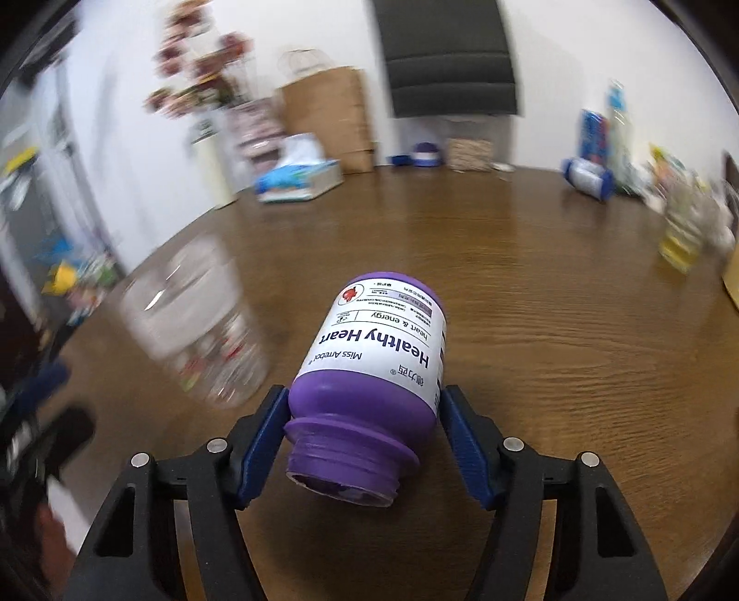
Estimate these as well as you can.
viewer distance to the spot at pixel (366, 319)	4.5in
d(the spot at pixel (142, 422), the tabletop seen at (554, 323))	12.7in
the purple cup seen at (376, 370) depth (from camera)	3.8in
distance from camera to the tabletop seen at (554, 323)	6.8in
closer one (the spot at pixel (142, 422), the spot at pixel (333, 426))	The spot at pixel (333, 426)
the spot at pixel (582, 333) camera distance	6.3in
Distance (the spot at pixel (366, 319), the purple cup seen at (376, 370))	0.9in
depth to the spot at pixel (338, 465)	3.2in
